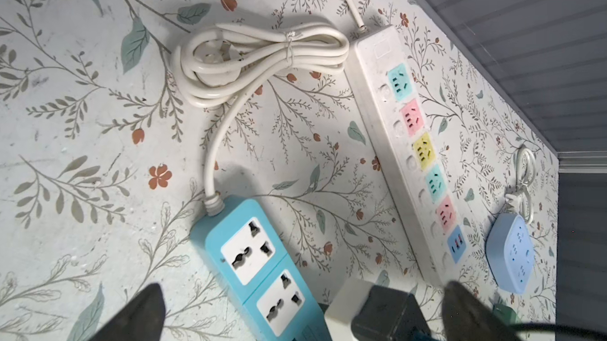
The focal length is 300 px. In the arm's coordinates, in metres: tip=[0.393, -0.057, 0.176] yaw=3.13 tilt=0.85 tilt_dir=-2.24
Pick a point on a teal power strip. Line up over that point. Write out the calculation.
Teal power strip: pixel (234, 238)
Going straight down, the gripper lands at: (173, 233)
Gap right in the image ~ 0.035 m
Gap up in the image ~ -0.003 m
Image right, in the arm's axes = (cos(yaw), sin(yaw)) = (cos(3.13), sin(3.13)) = (-1.000, 0.012)
Image up, in the arm's axes = (-sin(yaw), cos(yaw)) = (-0.012, -1.000)
Move = gap right * image right + gap up * image up = 0.035 * (-1.000, 0.012) + (-0.003) * (-0.012, -1.000) = (-0.035, 0.003) m
Target = tip + move = (0.393, -0.057) + (-0.035, 0.003) = (0.358, -0.054) m
Distance to move = sqrt((-0.035)**2 + 0.003**2) = 0.035 m
Lined up already (within 0.02 m)? 0.035 >= 0.02, so no
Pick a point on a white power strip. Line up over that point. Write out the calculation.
White power strip: pixel (378, 71)
Going straight down, the gripper lands at: (173, 233)
Gap right in the image ~ 0.195 m
Gap up in the image ~ 0.147 m
Image right, in the arm's axes = (cos(yaw), sin(yaw)) = (cos(3.13), sin(3.13)) = (-1.000, 0.012)
Image up, in the arm's axes = (-sin(yaw), cos(yaw)) = (-0.012, -1.000)
Move = gap right * image right + gap up * image up = 0.195 * (-1.000, 0.012) + 0.147 * (-0.012, -1.000) = (-0.197, -0.145) m
Target = tip + move = (0.393, -0.057) + (-0.197, -0.145) = (0.196, -0.202) m
Distance to move = sqrt((-0.197)**2 + (-0.145)**2) = 0.245 m
Lined up already (within 0.02 m)? 0.245 >= 0.02, so no
